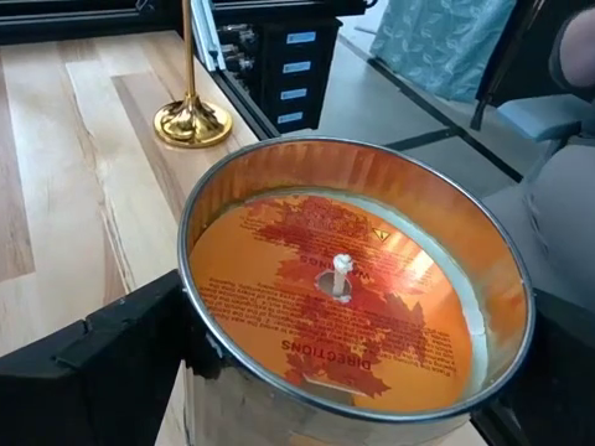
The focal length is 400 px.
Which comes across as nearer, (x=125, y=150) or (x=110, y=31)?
(x=125, y=150)

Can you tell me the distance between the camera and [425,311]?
103 millimetres

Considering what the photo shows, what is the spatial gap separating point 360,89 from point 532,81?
83.2cm

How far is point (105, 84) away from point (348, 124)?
1.622m

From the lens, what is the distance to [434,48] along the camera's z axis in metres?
2.130

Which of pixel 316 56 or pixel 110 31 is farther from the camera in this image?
pixel 316 56

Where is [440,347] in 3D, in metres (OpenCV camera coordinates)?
(0.034, 0.030, 0.095)

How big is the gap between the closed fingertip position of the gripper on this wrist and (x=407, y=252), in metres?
0.026

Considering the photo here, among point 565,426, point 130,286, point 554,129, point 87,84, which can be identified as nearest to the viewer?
point 565,426

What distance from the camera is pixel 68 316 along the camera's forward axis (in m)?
0.221

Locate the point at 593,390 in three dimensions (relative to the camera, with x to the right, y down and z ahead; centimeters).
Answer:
(5.0, 2.8, 6.6)

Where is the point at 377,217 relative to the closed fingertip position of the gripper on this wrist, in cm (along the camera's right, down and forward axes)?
(1.5, -2.2, 1.4)

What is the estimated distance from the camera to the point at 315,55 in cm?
58.8

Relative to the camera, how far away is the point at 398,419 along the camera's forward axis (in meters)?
0.062

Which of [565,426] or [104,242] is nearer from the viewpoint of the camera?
[565,426]

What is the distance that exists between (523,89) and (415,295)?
2.267 m

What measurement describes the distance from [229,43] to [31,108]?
11.07 inches

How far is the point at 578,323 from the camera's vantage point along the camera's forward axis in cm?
7.4

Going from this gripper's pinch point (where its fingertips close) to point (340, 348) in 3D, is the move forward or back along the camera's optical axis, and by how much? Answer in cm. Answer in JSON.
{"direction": "back", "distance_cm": 1.9}

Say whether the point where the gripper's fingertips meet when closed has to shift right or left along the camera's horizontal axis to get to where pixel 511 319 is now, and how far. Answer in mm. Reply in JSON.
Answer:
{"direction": "right", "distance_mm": 37}

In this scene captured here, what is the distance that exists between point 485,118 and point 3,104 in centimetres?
221.4

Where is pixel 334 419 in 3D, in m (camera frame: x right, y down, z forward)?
(0.006, 0.032, 0.064)

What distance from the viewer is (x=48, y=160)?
1.000 feet

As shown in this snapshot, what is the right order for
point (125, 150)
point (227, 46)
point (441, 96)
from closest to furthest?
1. point (125, 150)
2. point (227, 46)
3. point (441, 96)

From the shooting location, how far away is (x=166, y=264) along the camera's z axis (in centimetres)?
25.3

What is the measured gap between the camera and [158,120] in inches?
13.69

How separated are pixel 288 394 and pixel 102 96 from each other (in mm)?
386
